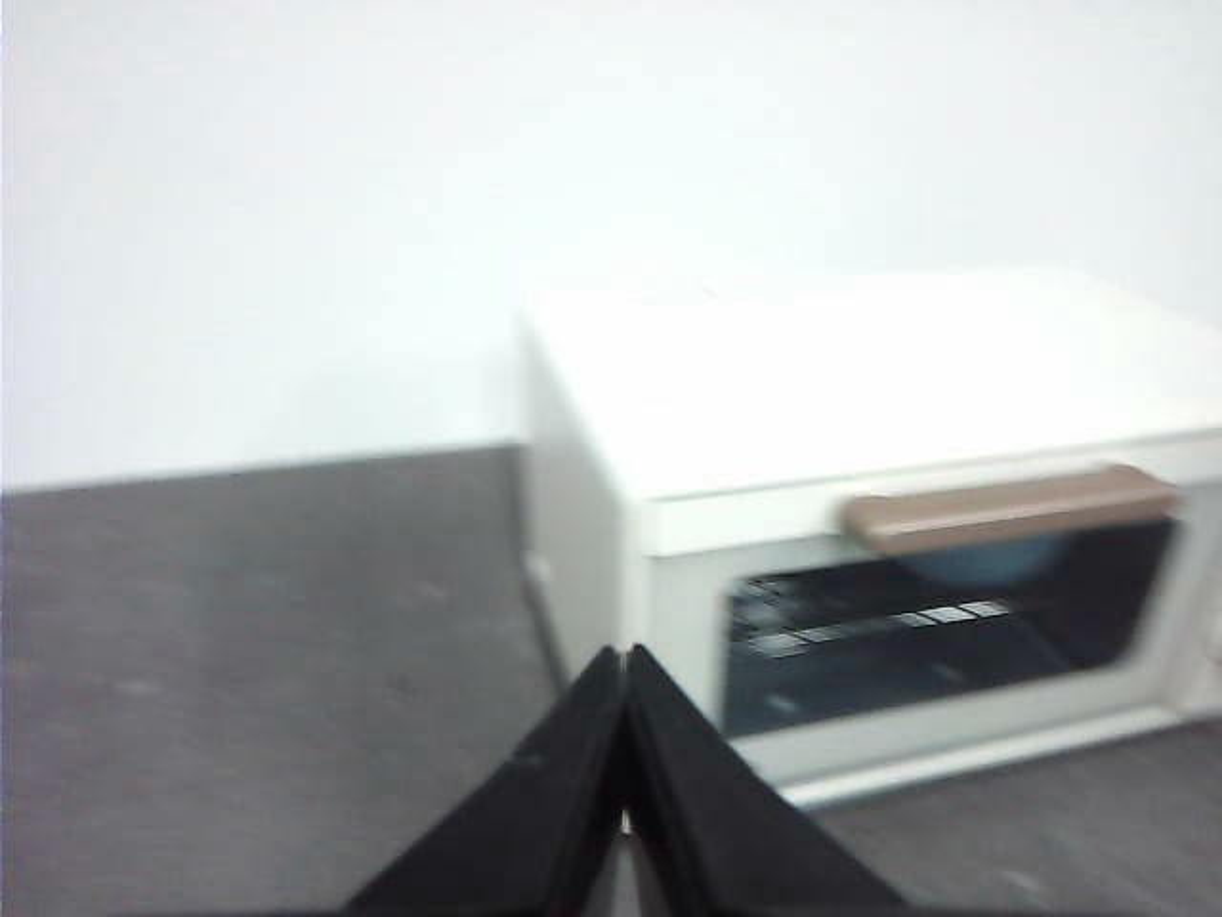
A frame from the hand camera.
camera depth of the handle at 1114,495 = 13.1 inches
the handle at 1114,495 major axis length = 5.2 inches
